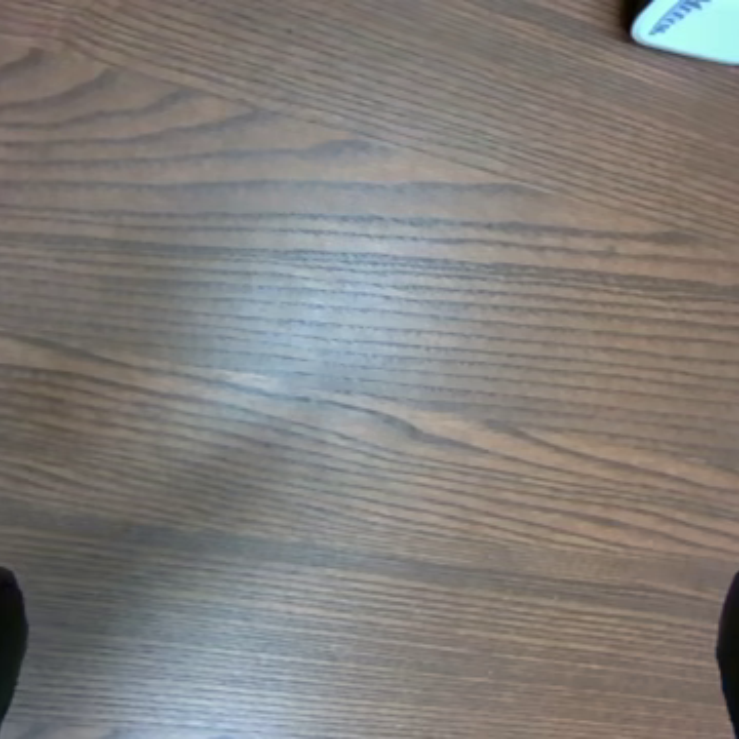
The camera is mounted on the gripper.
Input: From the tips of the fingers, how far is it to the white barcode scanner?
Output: 14.2 inches.
